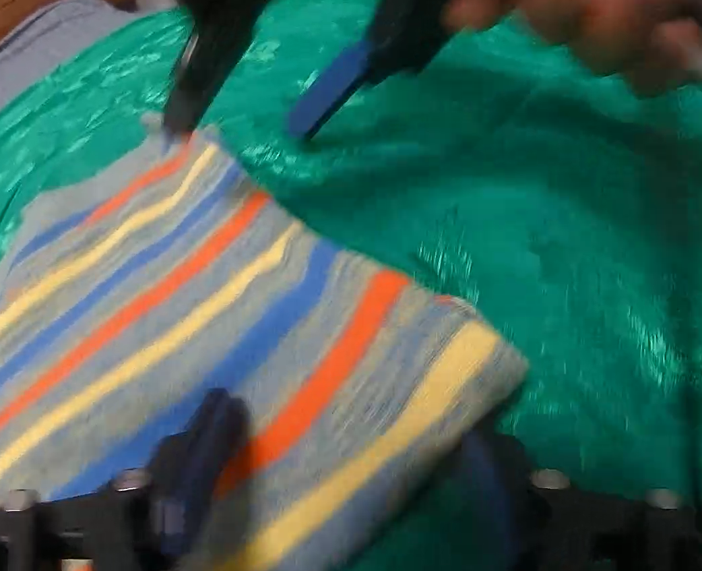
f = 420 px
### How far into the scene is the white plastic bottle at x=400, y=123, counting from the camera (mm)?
Not in frame.

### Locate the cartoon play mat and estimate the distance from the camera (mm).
Not in this picture.

### Locate the green cover and estimate the distance from the camera (mm).
x=612, y=314, 118 mm

